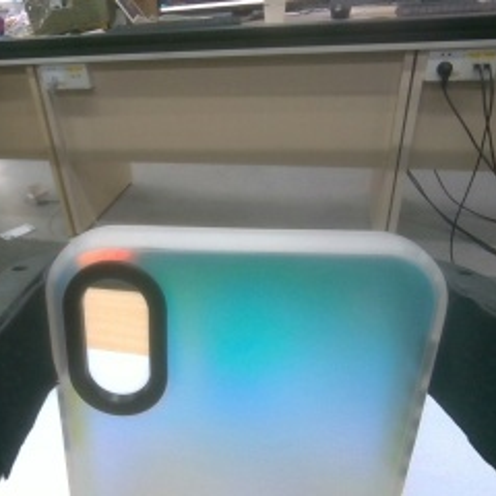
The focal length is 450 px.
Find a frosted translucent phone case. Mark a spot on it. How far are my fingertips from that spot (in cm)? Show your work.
Where the fingertips would meet: at (227, 274), depth ~ 11.2 cm
Frosted translucent phone case: at (302, 315), depth ~ 7.1 cm
Ahead = object depth - fingertip depth = 7.1 - 11.2 = -4.1 cm
Right of the fingertips ~ 0.9 cm
Down from the fingertips ~ 0.4 cm
Straight-line distance = sqrt(ahead**2 + right**2 + down**2) = sqrt((-4.1)**2 + 0.9**2 + 0.4**2) = 4.2 cm
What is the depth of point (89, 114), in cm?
154.5
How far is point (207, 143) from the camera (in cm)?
152.3
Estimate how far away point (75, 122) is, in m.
1.58
